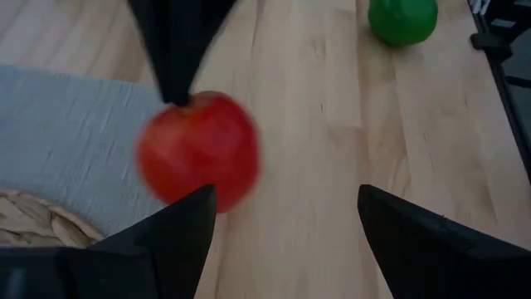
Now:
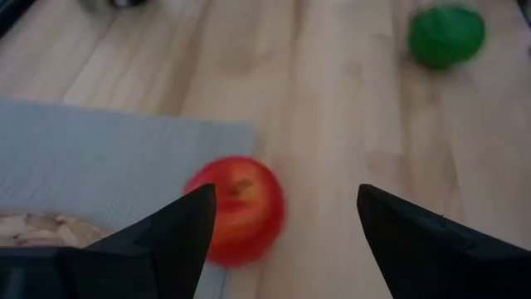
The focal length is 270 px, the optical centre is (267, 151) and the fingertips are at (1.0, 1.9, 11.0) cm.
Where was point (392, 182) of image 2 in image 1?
[351, 154]
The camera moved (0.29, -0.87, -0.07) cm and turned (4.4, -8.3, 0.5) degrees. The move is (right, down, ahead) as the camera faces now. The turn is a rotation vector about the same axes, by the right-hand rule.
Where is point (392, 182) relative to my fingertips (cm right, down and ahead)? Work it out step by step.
In image 1: (351, 154)
Lens distortion: small
Corrected for the turn = (351, 154) rotated by (-4.4, 8.3, -0.5) degrees = (397, 175)
Shift in y = 175 - 182 = -7 px, too small to triangulate
Estimated depth: about 26.8 cm
Right of the camera: about 12.6 cm
Down from the camera: about 3.0 cm
From the fingertips = (right, down, depth) - fingertips = (12.6, 3.0, 26.8) - (1.0, 1.9, 11.0) = (11.6, 1.1, 15.8) cm
Would closing now pinch that exact spot? no
